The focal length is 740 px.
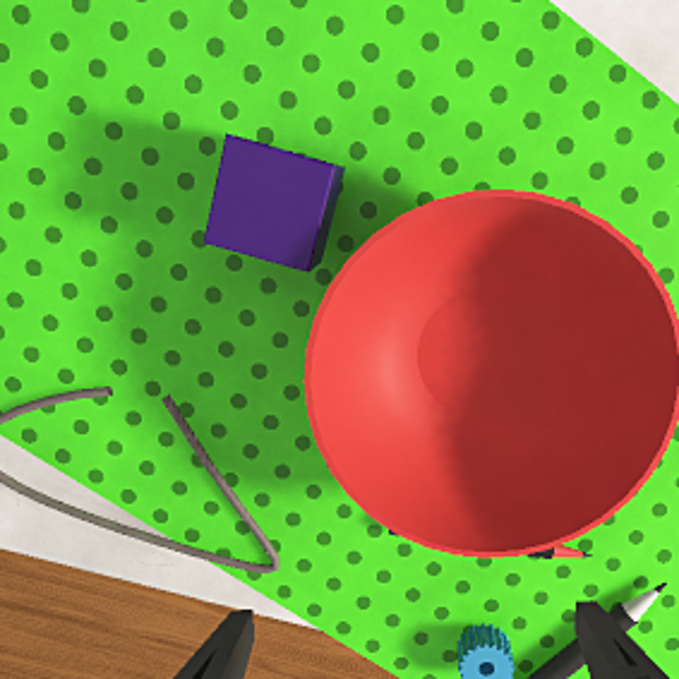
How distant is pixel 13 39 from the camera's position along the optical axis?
37.5 cm

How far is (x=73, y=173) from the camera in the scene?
1.265 ft

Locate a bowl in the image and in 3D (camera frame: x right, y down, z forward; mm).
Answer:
[495, 373], at (82, 18, 380)

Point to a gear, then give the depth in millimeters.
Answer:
(485,658), 397 millimeters

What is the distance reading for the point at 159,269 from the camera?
39.1cm

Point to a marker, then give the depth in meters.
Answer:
[572, 658], 0.400 meters

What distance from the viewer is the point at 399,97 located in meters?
0.361

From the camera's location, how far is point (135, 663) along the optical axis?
1362 mm

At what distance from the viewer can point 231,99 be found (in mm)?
370

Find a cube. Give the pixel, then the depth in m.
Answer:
(272, 202), 0.330 m
